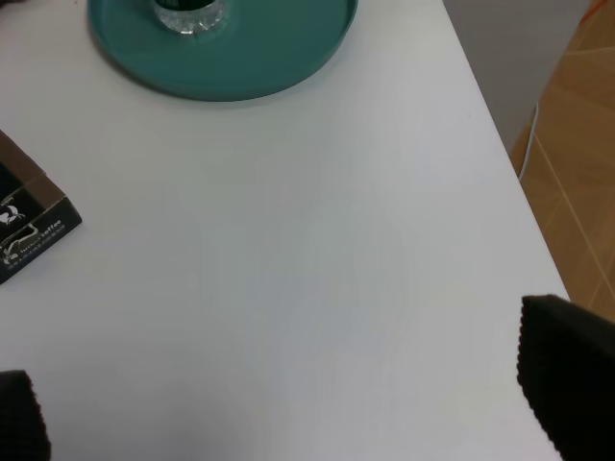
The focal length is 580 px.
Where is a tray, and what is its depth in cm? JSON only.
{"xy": [232, 67], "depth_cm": 40.7}
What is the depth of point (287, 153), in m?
0.38
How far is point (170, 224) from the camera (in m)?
0.35
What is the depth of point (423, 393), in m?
0.30
